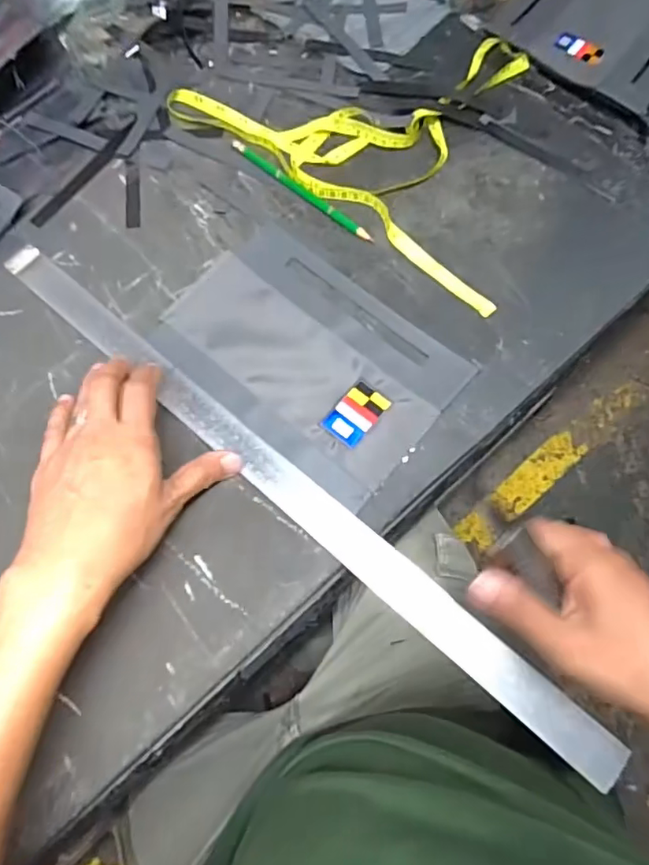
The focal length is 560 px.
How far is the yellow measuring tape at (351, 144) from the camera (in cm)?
52.2
